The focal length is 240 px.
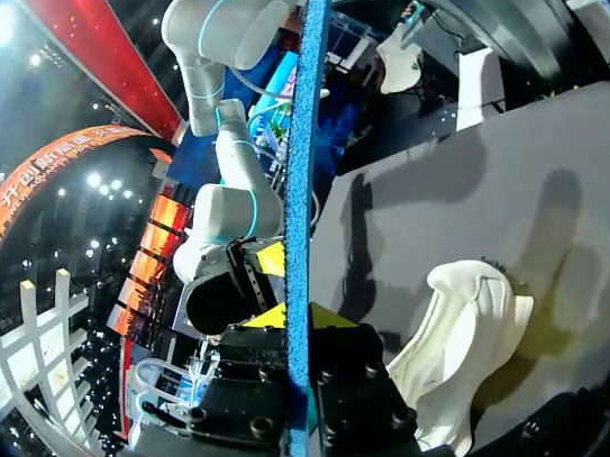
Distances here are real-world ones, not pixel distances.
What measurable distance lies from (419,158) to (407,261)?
0.23 m

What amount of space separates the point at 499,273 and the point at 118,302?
7787mm

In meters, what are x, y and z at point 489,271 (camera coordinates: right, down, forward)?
(0.159, 0.039, 0.159)

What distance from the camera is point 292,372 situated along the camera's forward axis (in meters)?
0.07

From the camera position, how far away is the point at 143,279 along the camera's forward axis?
18.120 feet

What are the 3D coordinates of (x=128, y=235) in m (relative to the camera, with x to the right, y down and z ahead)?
(-5.010, 0.257, 5.410)

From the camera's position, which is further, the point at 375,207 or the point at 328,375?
the point at 375,207

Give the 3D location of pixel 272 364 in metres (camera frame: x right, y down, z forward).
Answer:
(-0.012, 0.047, 0.073)

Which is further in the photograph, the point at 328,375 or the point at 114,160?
the point at 114,160

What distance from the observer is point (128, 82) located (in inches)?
119.64

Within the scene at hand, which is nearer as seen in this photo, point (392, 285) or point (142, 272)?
point (392, 285)

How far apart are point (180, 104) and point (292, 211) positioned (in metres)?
7.42

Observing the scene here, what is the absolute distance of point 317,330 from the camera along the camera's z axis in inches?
3.32

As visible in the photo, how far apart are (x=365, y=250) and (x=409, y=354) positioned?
360 millimetres

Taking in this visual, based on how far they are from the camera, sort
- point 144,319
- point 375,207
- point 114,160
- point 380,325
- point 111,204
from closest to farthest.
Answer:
point 380,325 → point 375,207 → point 114,160 → point 111,204 → point 144,319

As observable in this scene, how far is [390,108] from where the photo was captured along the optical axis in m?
2.42

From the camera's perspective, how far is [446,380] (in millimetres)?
128

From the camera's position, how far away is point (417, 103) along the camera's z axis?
1.87m

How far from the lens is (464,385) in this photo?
0.12m

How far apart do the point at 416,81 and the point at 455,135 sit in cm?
146.0

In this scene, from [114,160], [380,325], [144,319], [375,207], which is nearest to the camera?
[380,325]

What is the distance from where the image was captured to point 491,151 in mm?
261

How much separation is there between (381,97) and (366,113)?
1.275 feet
